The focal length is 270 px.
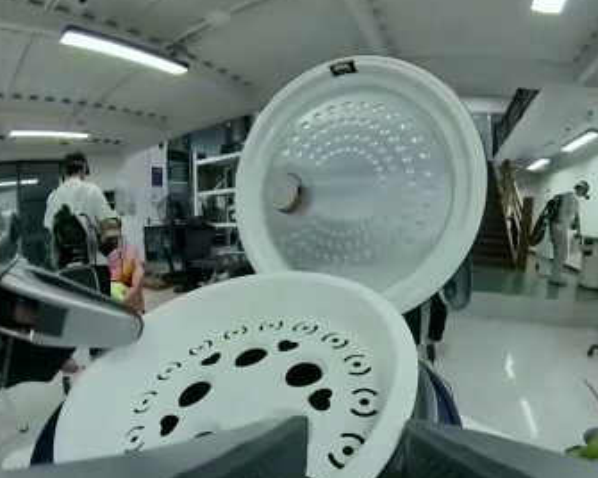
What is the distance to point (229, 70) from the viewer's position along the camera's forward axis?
3.098 metres

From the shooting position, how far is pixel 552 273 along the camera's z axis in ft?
8.997

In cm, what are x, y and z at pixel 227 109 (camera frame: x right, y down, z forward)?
(-107.4, -189.9, 395.5)

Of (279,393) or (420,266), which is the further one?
(420,266)

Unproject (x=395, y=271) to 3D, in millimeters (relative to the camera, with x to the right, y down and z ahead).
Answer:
(92, 30, 246)

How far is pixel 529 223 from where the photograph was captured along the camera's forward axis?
129.87 inches

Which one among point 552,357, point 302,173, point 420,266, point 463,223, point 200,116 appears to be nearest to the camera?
point 463,223

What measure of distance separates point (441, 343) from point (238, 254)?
2533 millimetres

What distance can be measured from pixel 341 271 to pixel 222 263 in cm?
271.9

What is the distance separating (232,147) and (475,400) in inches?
146.51

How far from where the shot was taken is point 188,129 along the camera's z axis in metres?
4.458

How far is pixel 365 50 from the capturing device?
2576 mm

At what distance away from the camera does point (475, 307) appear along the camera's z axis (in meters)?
2.537

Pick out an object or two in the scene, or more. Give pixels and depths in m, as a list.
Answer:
- tray [243,380]: 0.177 m

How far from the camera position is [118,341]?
0.570 ft

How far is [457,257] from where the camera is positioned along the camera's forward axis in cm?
20.2

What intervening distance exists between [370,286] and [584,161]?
5.377m
